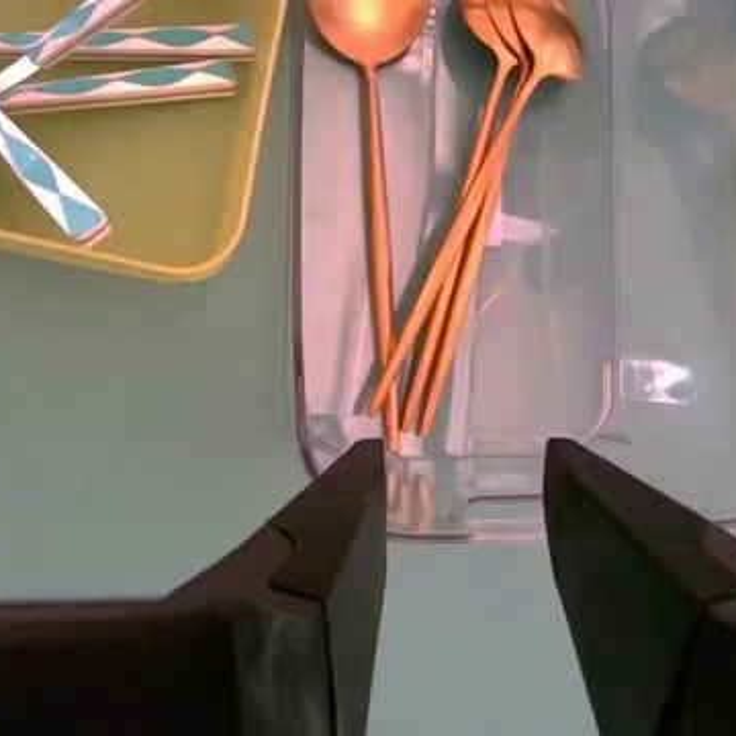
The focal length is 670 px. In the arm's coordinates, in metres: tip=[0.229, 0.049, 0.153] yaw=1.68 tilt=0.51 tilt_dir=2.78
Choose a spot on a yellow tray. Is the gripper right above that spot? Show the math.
Yellow tray: at (160, 160)
Going straight down, the gripper lands at: (327, 448)
Error right in the image ≈ -0.065 m
Error up in the image ≈ 0.107 m
Image right, in the arm's axes = (cos(yaw), sin(yaw)) = (cos(1.68), sin(1.68)) = (-0.109, 0.994)
Image up, in the arm's axes = (-sin(yaw), cos(yaw)) = (-0.994, -0.109)
Move = error right × image right + error up × image up = -0.065 × (-0.109, 0.994) + 0.107 × (-0.994, -0.109) = (-0.099, -0.076) m
Goal = tip + move = (0.229, 0.049) + (-0.099, -0.076) = (0.130, -0.027) m
Length of the move = √((-0.099)² + (-0.076)²) = 0.125 m
Lined up (within 0.02 m)? 0.125 ≥ 0.02, so no
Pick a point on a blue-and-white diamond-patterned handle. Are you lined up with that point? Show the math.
Blue-and-white diamond-patterned handle: at (68, 205)
Going straight down, the gripper lands at: (327, 448)
Error right in the image ≈ -0.084 m
Error up in the image ≈ 0.074 m
Image right, in the arm's axes = (cos(yaw), sin(yaw)) = (cos(1.68), sin(1.68)) = (-0.109, 0.994)
Image up, in the arm's axes = (-sin(yaw), cos(yaw)) = (-0.994, -0.109)
Move = error right × image right + error up × image up = -0.084 × (-0.109, 0.994) + 0.074 × (-0.994, -0.109) = (-0.064, -0.092) m
Goal = tip + move = (0.229, 0.049) + (-0.064, -0.092) = (0.165, -0.043) m
Length of the move = √((-0.064)² + (-0.092)²) = 0.112 m
Lined up (within 0.02 m)? 0.112 ≥ 0.02, so no
